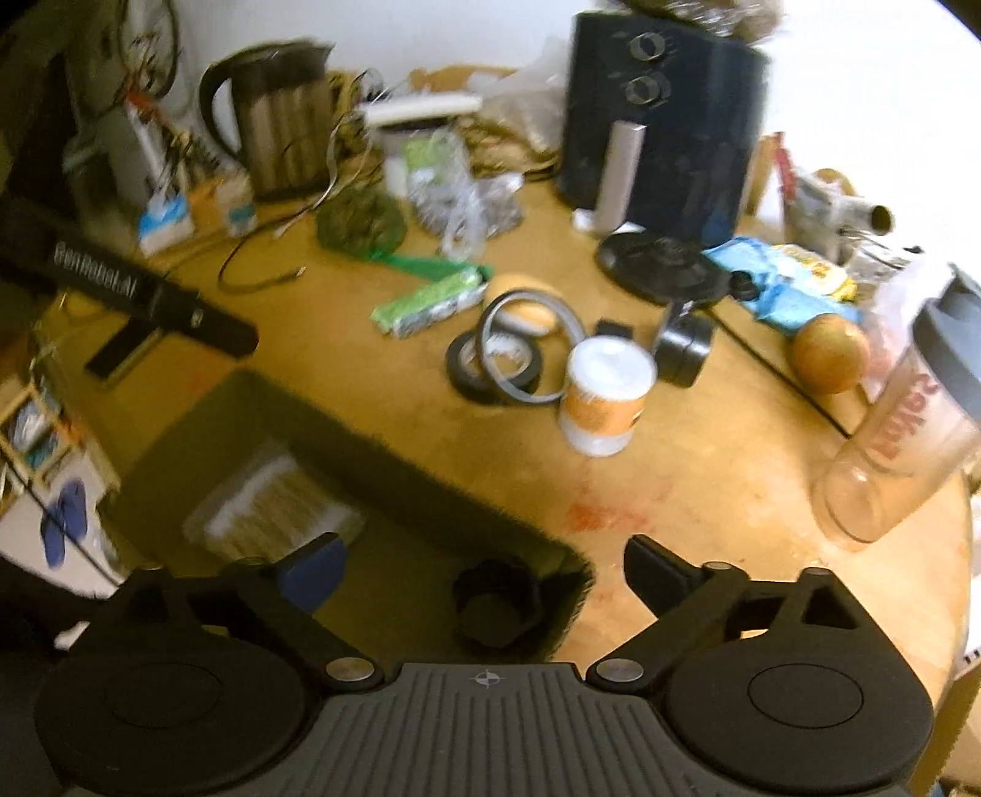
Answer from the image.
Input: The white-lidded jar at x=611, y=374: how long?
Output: 0.080 m
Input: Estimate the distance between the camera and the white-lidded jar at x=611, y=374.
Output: 0.273 m
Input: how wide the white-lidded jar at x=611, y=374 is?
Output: 0.051 m
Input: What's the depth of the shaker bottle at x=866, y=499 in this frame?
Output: 0.231 m
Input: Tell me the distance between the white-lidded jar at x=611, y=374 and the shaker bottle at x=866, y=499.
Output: 0.200 m
